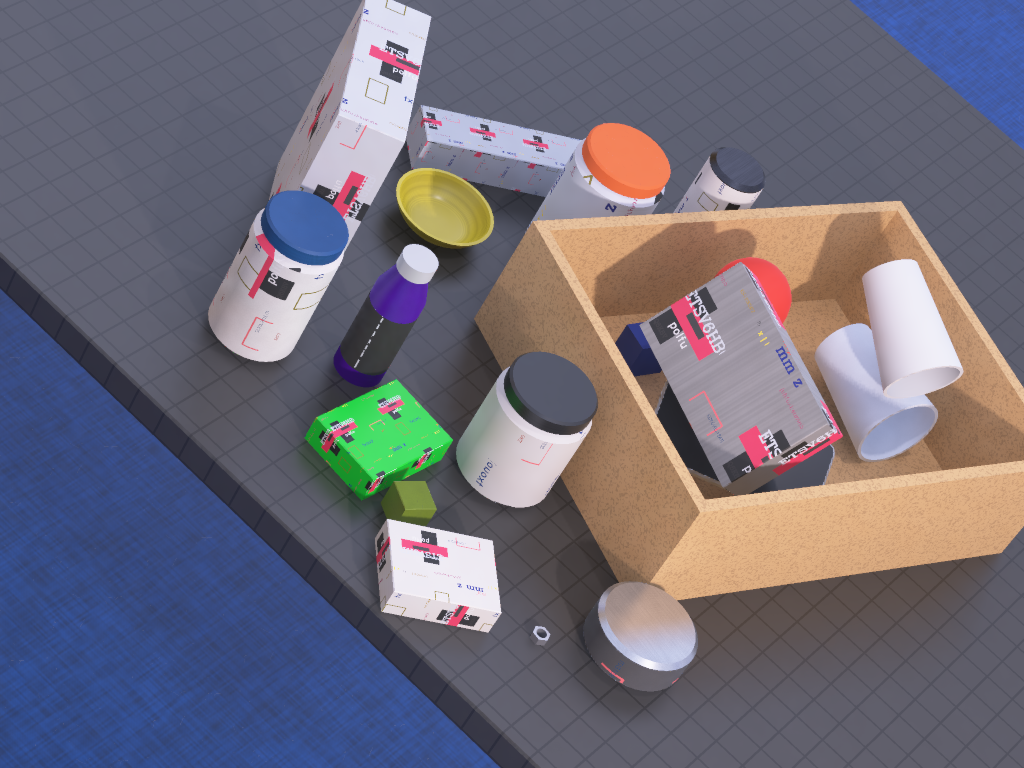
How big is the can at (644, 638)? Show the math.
Real size ≈ 8.4 cm
Endpoints: (595, 604), (685, 667)
Size in the image = √((685 - 595)² + (667 - 604)²) = 110 px
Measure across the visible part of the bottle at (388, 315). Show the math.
Real size ≈ 4.2 cm
Endpoints: (364, 301), (411, 328)
Size in the image = √((411 - 364)² + (328 - 301)²) = 54 px
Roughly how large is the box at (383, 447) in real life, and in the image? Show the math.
Real size ≈ 7.3 cm
Endpoints: (358, 398), (400, 480)
Size in the image = √((400 - 358)² + (480 - 398)²) = 92 px
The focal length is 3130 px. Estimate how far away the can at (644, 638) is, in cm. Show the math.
Distance = focal length × real size / size in the image = 3130 × 8.4 / 110 = 239.0 cm
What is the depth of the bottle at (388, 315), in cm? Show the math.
Distance = focal length × real size / size in the image = 3130 × 4.2 / 54 = 243.4 cm
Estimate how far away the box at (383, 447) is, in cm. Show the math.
Distance = focal length × real size / size in the image = 3130 × 7.3 / 92 = 248.4 cm
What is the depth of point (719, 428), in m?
2.483
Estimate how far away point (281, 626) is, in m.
3.514
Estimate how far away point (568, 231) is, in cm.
253.5
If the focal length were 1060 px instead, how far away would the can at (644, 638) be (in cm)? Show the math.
Distance = focal length × real size / size in the image = 1060 × 8.4 / 110 = 80.9 cm
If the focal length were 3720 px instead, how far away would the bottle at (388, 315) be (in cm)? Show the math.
Distance = focal length × real size / size in the image = 3720 × 4.2 / 54 = 289.3 cm
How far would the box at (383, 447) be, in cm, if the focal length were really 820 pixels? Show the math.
Distance = focal length × real size / size in the image = 820 × 7.3 / 92 = 65.1 cm
